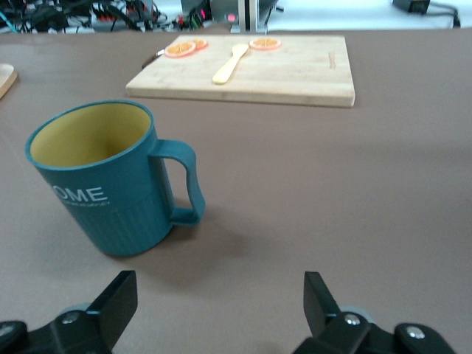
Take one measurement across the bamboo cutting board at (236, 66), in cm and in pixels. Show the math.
Physical size ≈ 32.7 cm
Edge pixels: (151, 62), (350, 72)
Apparent size = √((350 - 151)² + (72 - 62)²) = 199 px
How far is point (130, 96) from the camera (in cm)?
43.5
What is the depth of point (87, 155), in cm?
23.4
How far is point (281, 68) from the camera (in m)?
0.438
